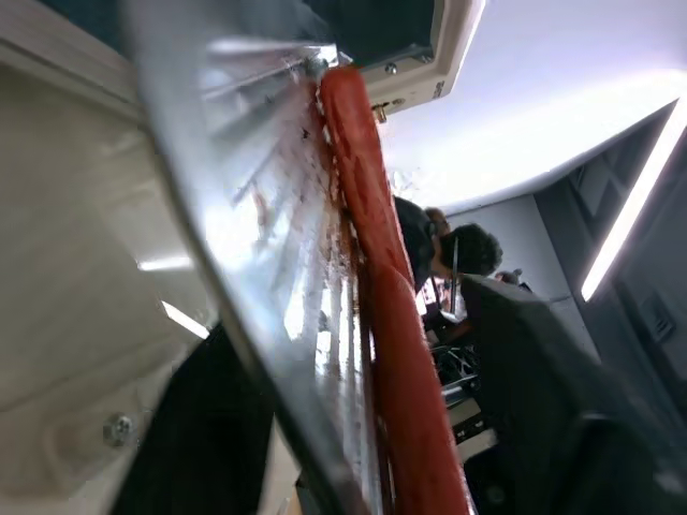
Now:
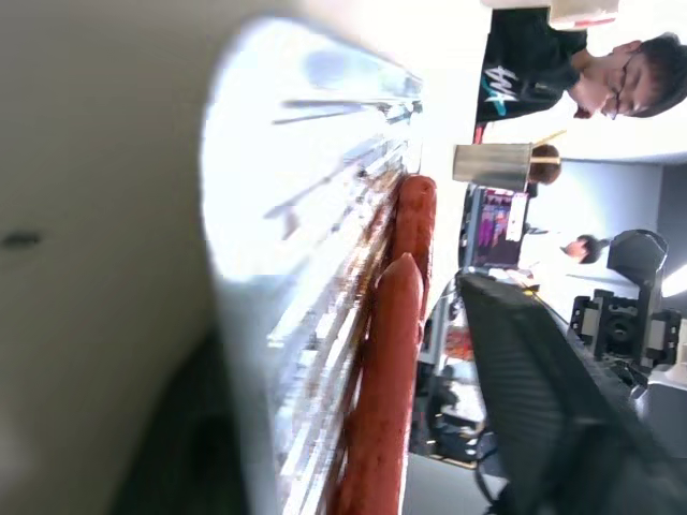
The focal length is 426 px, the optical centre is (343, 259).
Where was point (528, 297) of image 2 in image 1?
on the gripper
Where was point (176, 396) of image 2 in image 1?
on the gripper
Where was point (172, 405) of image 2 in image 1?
on the gripper
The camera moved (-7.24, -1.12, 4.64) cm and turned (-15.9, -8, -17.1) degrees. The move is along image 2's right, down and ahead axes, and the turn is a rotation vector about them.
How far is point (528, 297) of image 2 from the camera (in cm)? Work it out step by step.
Same point in image 1: it moves with the camera, so can't triangulate
Depth by eye ≈ 7.9 cm
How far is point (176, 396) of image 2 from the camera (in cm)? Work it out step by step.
Same point in image 1: it moves with the camera, so can't triangulate
Depth by eye ≈ 6.4 cm
